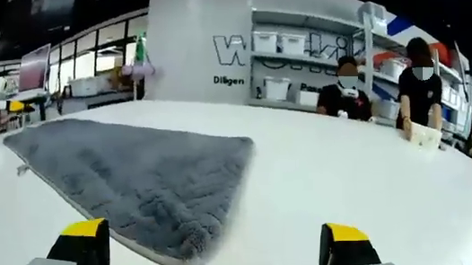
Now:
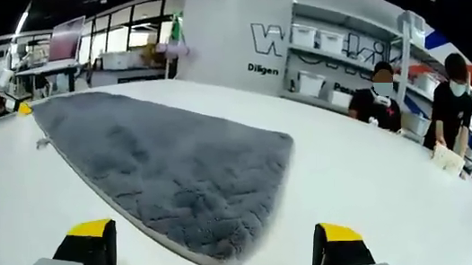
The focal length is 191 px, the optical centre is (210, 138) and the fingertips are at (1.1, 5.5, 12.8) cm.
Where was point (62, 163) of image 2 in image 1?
[42, 184]
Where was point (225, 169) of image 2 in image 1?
[185, 176]
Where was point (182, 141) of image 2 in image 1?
[146, 156]
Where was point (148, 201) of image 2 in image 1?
[118, 211]
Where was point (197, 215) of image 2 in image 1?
[161, 221]
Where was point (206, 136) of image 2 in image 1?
[169, 149]
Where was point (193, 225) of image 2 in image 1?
[158, 230]
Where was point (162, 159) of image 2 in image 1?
[129, 173]
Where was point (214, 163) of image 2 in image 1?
[174, 173]
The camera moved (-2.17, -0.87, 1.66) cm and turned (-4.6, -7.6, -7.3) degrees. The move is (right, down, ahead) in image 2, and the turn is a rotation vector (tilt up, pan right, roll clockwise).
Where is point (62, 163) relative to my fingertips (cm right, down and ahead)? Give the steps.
Same point in image 1: (42, 184)
Lens distortion: too large to triangulate
Depth by eye ~ 19.7 cm
Right of the camera ~ -19.8 cm
Down from the camera ~ 3.3 cm
Offset = (right, down, depth) - fingertips = (-19.8, 3.3, 19.7) - (1.1, 5.5, 12.8) = (-20.9, -2.2, 6.9) cm
If I closed now, would that point be between the fingertips? no
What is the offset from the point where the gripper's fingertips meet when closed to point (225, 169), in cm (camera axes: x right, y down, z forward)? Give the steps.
Same point in image 1: (185, 176)
Lens distortion: small
Without the rotation = (185, 176) rotated by (4.6, 7.6, 7.3) degrees = (207, 158)
Shift in x = 207 - 225 = -18 px
Pixels from centre = 207 - 210 = -3 px
Depth = (focal length * move right - pixels from centre * move ahead) / shift = (191 * (-2.17) - (-3) * 1.66) / (-18) = (-414.47 - (-4.98)) / (-18) = -409.49 / (-18) = 22.7 cm
Right of the camera = (x - centre x) * depth / focal length = (225 - 210) * 22.7 / 191 = 1.8 cm
Down from the camera = (y - centre y) * depth / focal length = (169 - 138) * 22.7 / 191 = 3.7 cm
Offset = (right, down, depth) - fingertips = (1.8, 3.7, 22.7) - (1.1, 5.5, 12.8) = (0.7, -1.8, 9.9) cm
If I closed now, would that point be between the fingertips? no
